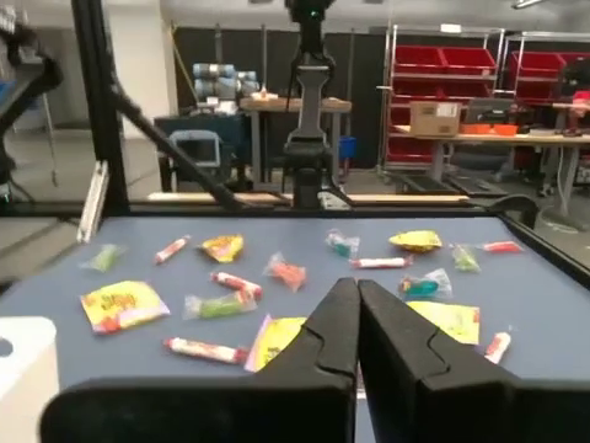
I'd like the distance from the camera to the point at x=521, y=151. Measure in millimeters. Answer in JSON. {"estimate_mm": 4126}
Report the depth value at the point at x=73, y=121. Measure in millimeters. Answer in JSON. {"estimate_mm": 5051}
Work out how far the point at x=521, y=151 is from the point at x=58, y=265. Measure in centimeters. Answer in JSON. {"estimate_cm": 457.9}
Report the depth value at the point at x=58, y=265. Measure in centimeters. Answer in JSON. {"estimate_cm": 56.5}
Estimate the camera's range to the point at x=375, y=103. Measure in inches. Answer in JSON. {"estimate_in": 183.0}
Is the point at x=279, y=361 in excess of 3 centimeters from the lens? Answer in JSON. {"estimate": true}
